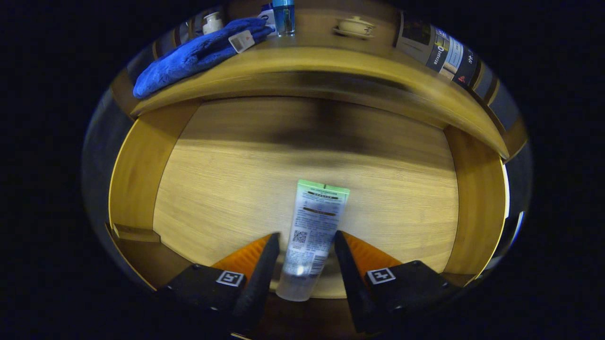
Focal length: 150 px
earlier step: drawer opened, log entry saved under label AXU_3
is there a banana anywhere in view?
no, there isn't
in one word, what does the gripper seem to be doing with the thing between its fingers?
grasping
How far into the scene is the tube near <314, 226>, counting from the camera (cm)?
roughly 15.0cm
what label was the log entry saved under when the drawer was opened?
it was saved under the label AXU_3.
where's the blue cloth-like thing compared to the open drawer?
it's on the surface above the drawer, off to the left.
